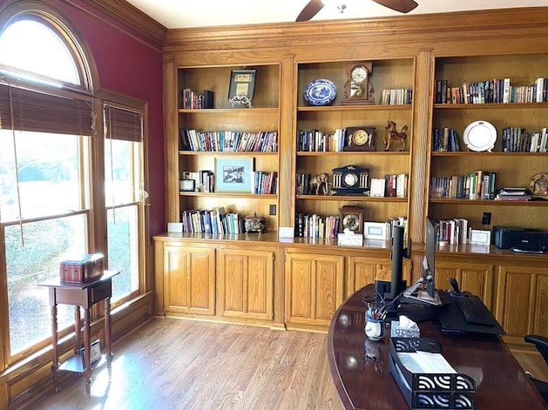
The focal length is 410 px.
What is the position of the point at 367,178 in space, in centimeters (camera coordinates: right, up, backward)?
(90, 26, -396)

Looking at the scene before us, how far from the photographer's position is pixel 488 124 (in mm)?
3640

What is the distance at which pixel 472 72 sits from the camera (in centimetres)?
378

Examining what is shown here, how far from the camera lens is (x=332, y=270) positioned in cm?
367

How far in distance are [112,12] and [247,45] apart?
124cm

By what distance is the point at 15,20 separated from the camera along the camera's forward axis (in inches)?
95.4

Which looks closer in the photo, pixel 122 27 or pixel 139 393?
pixel 139 393

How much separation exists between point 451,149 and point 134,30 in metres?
3.02

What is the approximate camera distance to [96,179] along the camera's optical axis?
312 cm

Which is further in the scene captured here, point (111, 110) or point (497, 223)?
point (497, 223)

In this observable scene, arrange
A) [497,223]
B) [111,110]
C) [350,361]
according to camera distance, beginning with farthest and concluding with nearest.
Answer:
[497,223], [111,110], [350,361]

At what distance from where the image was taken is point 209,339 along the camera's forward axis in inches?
141

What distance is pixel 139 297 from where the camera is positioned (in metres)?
3.86

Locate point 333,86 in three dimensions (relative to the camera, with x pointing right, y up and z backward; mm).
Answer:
(567, 1133, -3906)

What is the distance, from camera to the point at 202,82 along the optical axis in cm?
435

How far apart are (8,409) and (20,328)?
1.52 feet

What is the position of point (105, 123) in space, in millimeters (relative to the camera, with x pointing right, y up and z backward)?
(-1323, 644, -3211)

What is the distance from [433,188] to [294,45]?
185 cm

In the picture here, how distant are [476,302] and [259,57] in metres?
2.87

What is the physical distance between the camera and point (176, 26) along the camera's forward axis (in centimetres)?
385

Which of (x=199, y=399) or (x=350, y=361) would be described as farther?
(x=199, y=399)

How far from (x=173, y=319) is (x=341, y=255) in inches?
69.9

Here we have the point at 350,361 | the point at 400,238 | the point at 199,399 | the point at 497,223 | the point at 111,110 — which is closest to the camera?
the point at 350,361
